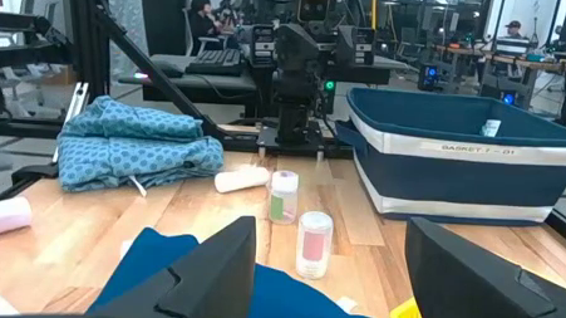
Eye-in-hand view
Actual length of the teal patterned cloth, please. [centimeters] 23.1
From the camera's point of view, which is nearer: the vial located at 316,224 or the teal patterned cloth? vial
